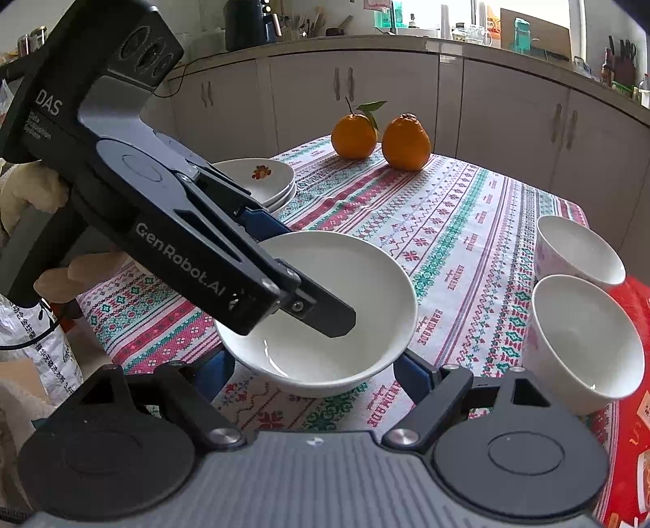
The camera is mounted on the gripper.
1. Depth estimate for point (191, 327), please. (Unit: cm) A rough figure will do.
22
2. How much distance separates the camera from point (467, 120) in cm? A rough figure will do.
84
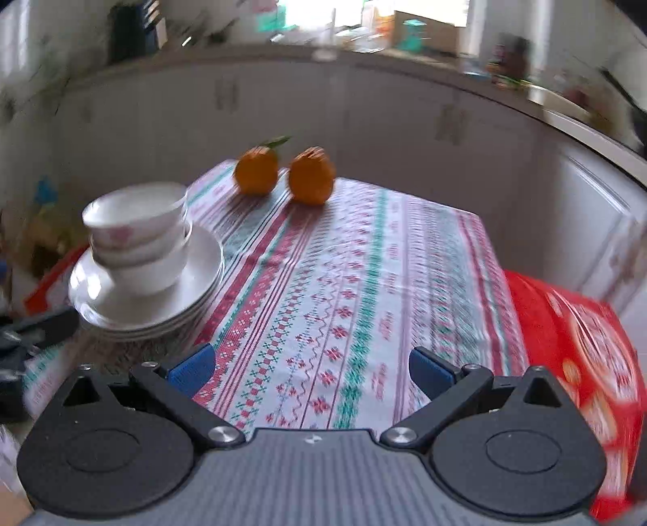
3. Depth estimate for point (185, 274), please. (Unit: cm) A rough figure will do.
30
4. How much distance separates the camera from point (492, 493) in cm? A rough figure will do.
3
